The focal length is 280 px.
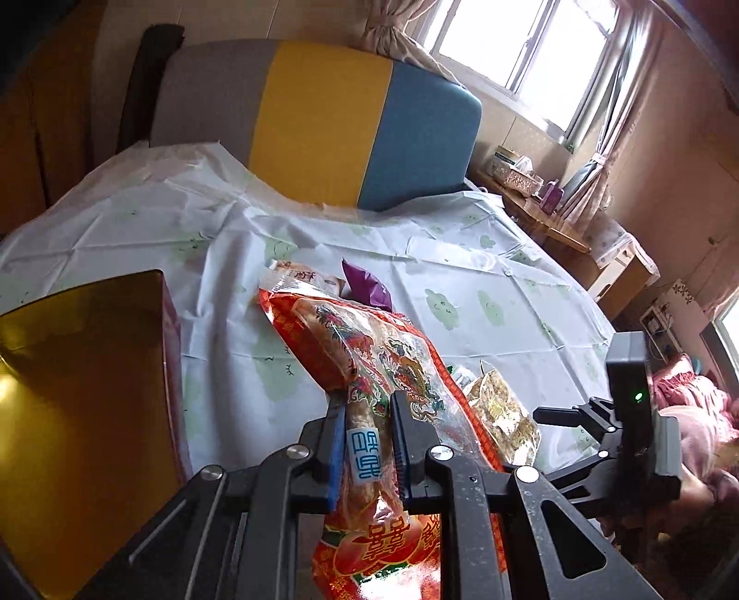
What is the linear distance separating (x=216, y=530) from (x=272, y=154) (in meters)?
0.903

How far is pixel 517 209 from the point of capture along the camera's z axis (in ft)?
2.883

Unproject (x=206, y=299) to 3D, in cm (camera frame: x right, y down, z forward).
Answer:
(-15.4, -2.1, 24.1)

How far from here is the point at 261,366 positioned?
218 millimetres

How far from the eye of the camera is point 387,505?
0.091 m

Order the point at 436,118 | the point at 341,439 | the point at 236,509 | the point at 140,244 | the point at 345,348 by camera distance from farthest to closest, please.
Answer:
1. the point at 436,118
2. the point at 140,244
3. the point at 345,348
4. the point at 341,439
5. the point at 236,509

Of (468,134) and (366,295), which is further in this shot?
(468,134)

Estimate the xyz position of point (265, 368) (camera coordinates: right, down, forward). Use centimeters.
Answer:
(-8.2, 3.7, 21.8)

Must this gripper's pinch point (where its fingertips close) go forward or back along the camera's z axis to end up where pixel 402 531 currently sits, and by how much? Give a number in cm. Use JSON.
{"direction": "back", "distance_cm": 4.1}

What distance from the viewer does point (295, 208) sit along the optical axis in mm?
728

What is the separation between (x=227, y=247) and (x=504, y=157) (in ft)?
4.160

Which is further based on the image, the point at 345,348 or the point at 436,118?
the point at 436,118

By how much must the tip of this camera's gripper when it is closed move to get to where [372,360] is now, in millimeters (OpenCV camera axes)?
(3, -17, 3)

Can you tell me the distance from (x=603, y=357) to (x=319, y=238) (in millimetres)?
586

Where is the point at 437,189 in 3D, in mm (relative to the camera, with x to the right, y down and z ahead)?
(249, -467, 902)

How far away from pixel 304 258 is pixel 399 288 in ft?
0.401

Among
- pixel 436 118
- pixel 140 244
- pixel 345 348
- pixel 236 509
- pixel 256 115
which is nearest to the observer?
pixel 236 509

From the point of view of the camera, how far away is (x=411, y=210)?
2.891ft

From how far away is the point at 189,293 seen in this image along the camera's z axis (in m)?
0.240

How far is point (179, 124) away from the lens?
1.849ft

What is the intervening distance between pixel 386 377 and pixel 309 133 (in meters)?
0.841

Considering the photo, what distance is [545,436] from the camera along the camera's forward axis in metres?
0.259

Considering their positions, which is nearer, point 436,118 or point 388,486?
point 388,486

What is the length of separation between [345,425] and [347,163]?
34.43 inches

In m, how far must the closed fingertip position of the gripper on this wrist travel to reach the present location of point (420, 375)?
0.033

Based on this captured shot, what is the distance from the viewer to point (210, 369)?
0.669 feet

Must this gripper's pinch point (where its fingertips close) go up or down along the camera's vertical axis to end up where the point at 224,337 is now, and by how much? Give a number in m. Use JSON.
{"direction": "up", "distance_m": 0.021}
